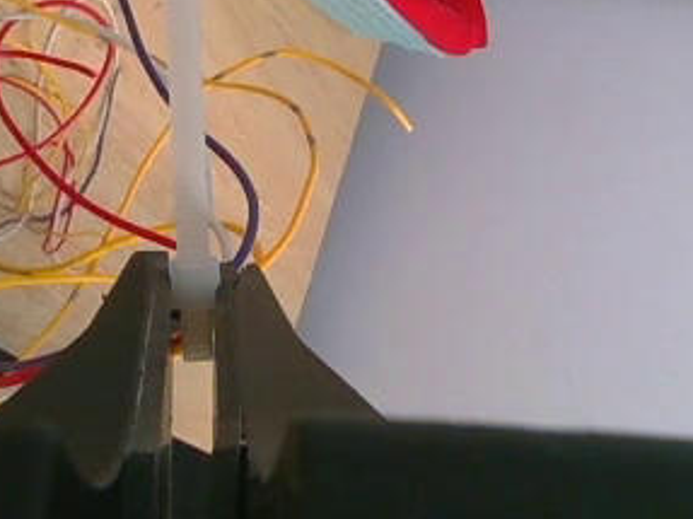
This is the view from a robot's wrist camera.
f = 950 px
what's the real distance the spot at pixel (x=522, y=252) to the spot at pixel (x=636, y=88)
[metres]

Close to 0.193 m.

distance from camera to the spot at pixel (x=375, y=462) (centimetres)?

About 3.5 cm from the camera.

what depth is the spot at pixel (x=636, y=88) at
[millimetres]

948 mm.

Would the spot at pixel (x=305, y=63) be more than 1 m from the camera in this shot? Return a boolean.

false

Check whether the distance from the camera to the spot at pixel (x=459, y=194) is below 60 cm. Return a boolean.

false

